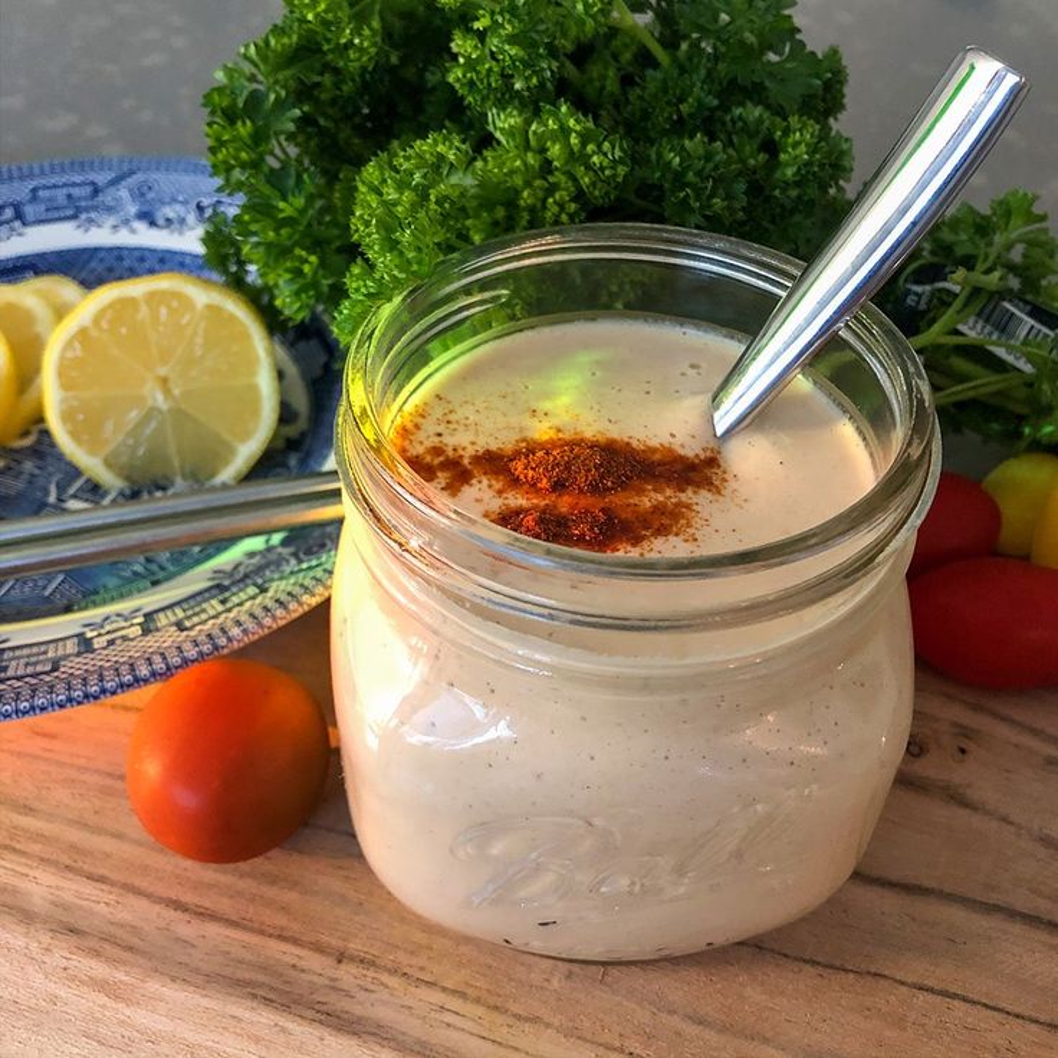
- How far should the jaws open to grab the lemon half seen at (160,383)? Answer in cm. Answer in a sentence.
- Measured across, the lemon half seen at (160,383) comes to 5.2 centimeters.
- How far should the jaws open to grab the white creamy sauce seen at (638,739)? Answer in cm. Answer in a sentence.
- Measured across, the white creamy sauce seen at (638,739) comes to 9.0 centimeters.
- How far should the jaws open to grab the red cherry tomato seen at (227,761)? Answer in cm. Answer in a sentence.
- Measured across, the red cherry tomato seen at (227,761) comes to 3.6 centimeters.
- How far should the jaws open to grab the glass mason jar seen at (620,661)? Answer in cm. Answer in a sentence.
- Measured across, the glass mason jar seen at (620,661) comes to 8.8 centimeters.
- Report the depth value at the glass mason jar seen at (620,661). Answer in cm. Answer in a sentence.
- The z-distance from the camera to the glass mason jar seen at (620,661) is 28.9 centimeters.
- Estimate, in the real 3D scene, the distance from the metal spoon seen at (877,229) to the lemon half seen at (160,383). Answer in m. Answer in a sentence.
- The lemon half seen at (160,383) lies at a distance from the metal spoon seen at (877,229) of about 0.199 meters.
